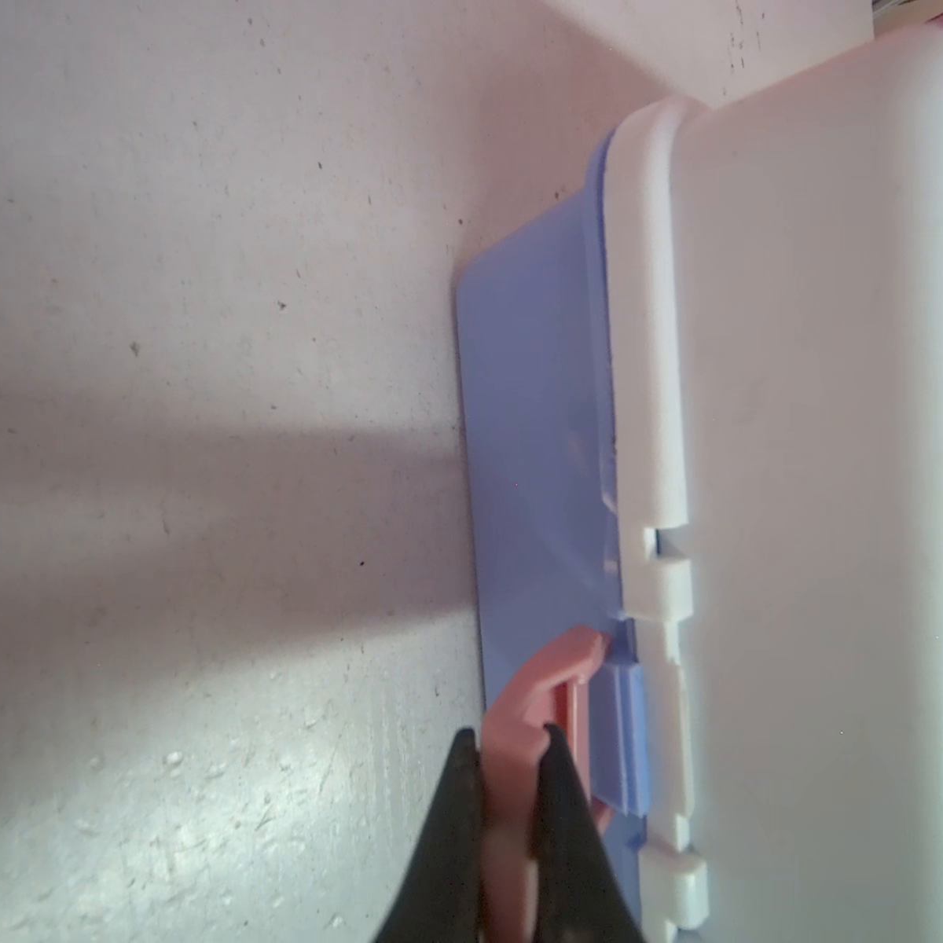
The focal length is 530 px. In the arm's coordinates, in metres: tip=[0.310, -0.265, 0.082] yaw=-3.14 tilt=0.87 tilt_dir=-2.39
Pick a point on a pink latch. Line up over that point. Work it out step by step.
Pink latch: at (542, 698)
Spot straight below the gripper: (328, 675)
Error right in the picture ≈ 0.009 m
Error up in the picture ≈ 0.010 m (measured in the arm's xy plane; from this camera angle, the point appears below the landing spot)
Picture right, in the arm's axes = (cos(yaw), sin(yaw)) = (cos(-3.14), sin(-3.14)) = (-1.000, -0.002)
Picture up, in the arm's axes = (-sin(yaw), cos(yaw)) = (0.002, -1.000)
Move = error right × picture right + error up × picture up = 0.009 × (-1.000, -0.002) + 0.010 × (0.002, -1.000) = (-0.009, -0.010) m
Target = tip + move = (0.310, -0.265) + (-0.009, -0.010) = (0.301, -0.275) m
Distance to move = √((-0.009)² + (-0.010)²) = 0.013 m
Lined up before moving (within 0.02 m)? 0.013 < 0.02, so yes
